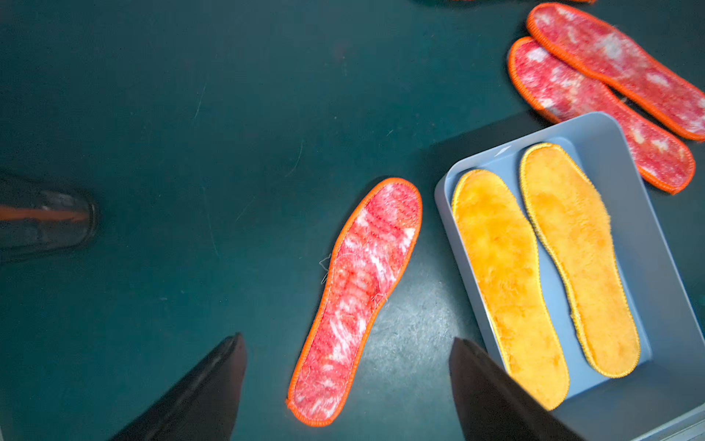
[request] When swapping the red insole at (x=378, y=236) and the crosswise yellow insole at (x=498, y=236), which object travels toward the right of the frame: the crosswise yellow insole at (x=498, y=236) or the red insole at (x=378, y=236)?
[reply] the red insole
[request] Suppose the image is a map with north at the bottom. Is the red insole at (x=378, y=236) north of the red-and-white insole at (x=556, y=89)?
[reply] yes
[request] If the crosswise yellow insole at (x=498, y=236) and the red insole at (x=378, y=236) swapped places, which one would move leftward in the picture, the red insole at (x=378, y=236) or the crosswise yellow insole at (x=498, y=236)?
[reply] the crosswise yellow insole
